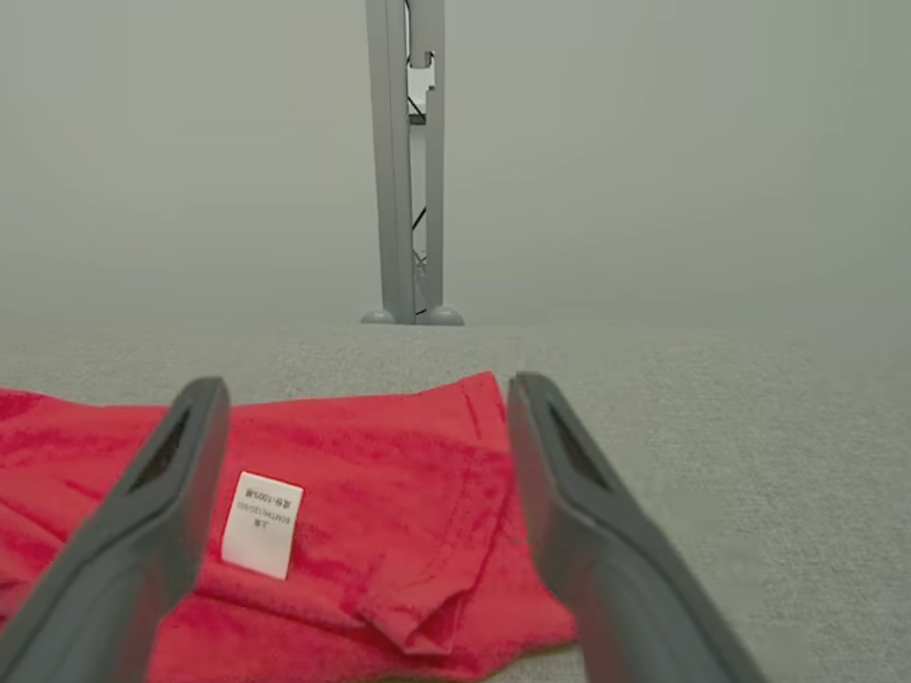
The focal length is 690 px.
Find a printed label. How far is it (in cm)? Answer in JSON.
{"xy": [262, 520], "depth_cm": 22.9}
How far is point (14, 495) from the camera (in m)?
0.26
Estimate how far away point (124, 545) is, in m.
0.07
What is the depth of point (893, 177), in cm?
61.5
